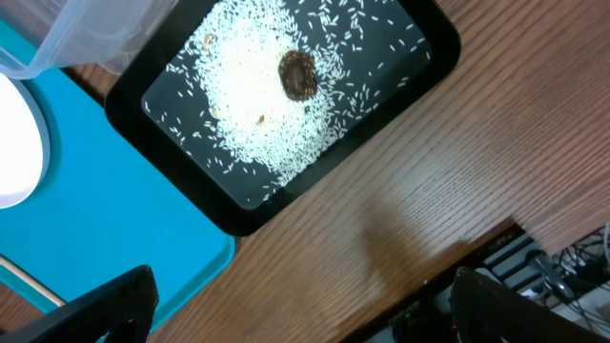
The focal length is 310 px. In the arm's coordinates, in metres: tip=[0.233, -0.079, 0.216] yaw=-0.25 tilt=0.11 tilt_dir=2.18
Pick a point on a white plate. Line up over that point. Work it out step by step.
White plate: at (24, 133)
Where the gripper would land: (323, 127)
Error right in the image: about -0.326 m
Error up in the image: about -0.014 m
Image right, in the arm's axes = (cos(yaw), sin(yaw)) = (cos(-0.25), sin(-0.25)) = (0.969, -0.247)
Image up, in the arm's axes = (-sin(yaw), cos(yaw)) = (0.247, 0.969)
Move = error right * image right + error up * image up = -0.326 * (0.969, -0.247) + (-0.014) * (0.247, 0.969) = (-0.319, 0.067) m
New position = tip + move = (0.233, -0.079) + (-0.319, 0.067) = (-0.086, -0.012) m
Length of the move = sqrt((-0.319)^2 + 0.067^2) = 0.326 m
Already lined up (within 0.02 m)? 0.326 >= 0.02, so no
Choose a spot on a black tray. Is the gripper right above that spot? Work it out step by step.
Black tray: at (238, 196)
Where the gripper would land: (323, 127)
Error right in the image: about -0.091 m
Error up in the image: about -0.081 m
Image right, in the arm's axes = (cos(yaw), sin(yaw)) = (cos(-0.25), sin(-0.25)) = (0.969, -0.247)
Image up, in the arm's axes = (-sin(yaw), cos(yaw)) = (0.247, 0.969)
Move = error right * image right + error up * image up = -0.091 * (0.969, -0.247) + (-0.081) * (0.247, 0.969) = (-0.108, -0.056) m
New position = tip + move = (0.233, -0.079) + (-0.108, -0.056) = (0.125, -0.135) m
Length of the move = sqrt((-0.108)^2 + (-0.056)^2) = 0.122 m
Lined up (within 0.02 m)? 0.122 >= 0.02, so no
